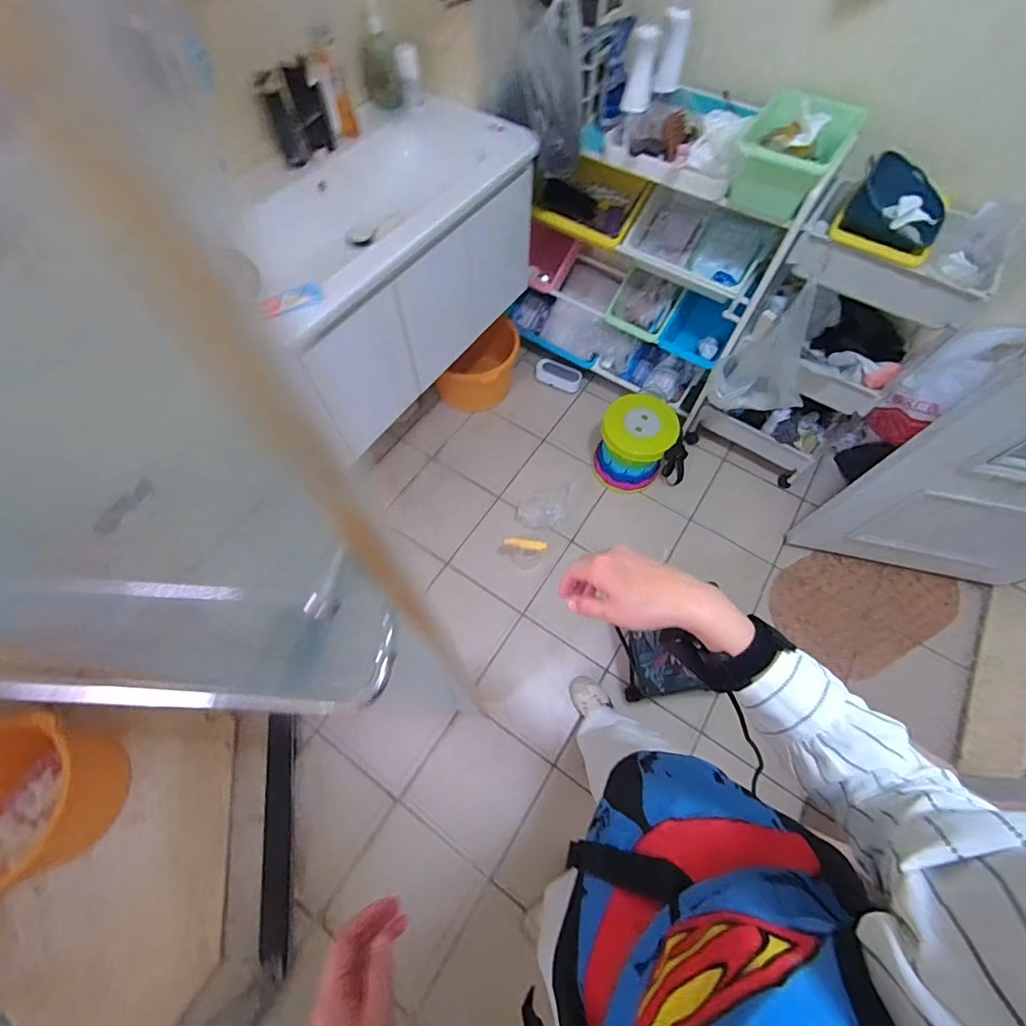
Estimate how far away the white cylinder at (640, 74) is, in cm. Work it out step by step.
Edges: (648, 23), (633, 115)
Actual size: about 21.3 cm
Apparent size = sqrt((648 - 633)^2 + (115 - 23)^2) = 93 px
Focal length: about 450 px
Distance from the camera = focal length * actual size / apparent size = 450 * 21.3 / 93 = 103.1 cm
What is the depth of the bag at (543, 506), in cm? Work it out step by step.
Edges: (514, 518), (570, 496)
Actual size: about 20.6 cm
Apparent size = sqrt((570 - 514)^2 + (518 - 496)^2) = 60 px
Distance from the camera = focal length * actual size / apparent size = 450 * 20.6 / 60 = 154.5 cm
